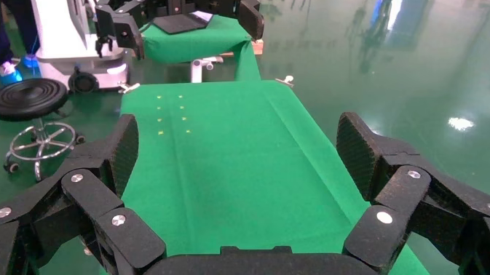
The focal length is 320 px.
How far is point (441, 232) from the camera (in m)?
0.096
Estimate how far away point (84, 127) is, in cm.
174.7
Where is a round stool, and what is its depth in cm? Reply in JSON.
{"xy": [30, 98], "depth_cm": 129.9}
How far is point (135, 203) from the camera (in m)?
0.661
